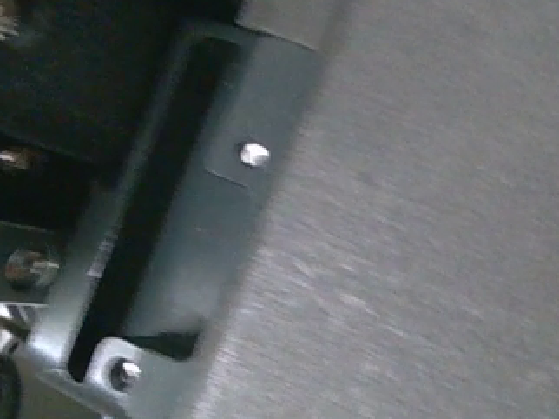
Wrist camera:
> how far is pixel (111, 103) from pixel (256, 186) in real life
Measure in cm.
1.6 cm
> Say the depth of pixel (256, 186). Measure in cm.
7.0 cm
> Checking: how far is pixel (89, 207) from my camera right now? Measure in cm.
7.6 cm
